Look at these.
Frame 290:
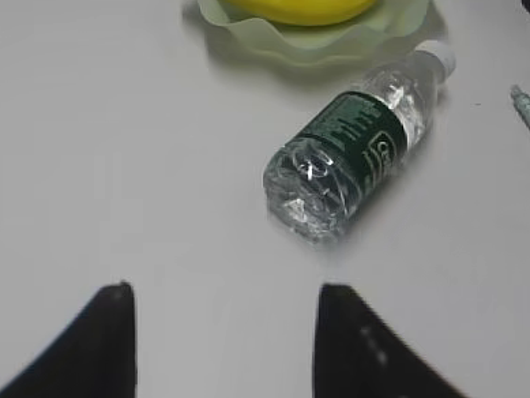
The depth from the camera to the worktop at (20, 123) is 48 centimetres.
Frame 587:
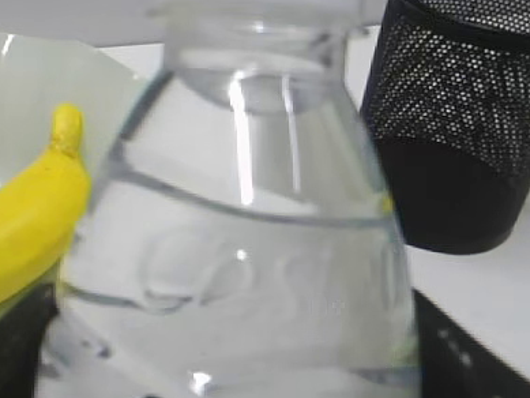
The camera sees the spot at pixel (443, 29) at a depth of 24 centimetres.
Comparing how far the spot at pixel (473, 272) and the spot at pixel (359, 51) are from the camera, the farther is the spot at pixel (359, 51).
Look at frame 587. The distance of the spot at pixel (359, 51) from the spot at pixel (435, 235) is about 19 centimetres.
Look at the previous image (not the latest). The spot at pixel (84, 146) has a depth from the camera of 47 centimetres.
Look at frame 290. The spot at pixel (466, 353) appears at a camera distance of 39 centimetres.
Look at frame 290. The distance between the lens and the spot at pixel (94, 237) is 42 centimetres.
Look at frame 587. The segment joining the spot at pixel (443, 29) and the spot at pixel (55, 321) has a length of 18 centimetres.
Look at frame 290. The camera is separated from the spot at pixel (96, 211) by 43 centimetres.
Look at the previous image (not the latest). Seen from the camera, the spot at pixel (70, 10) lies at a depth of 56 centimetres.
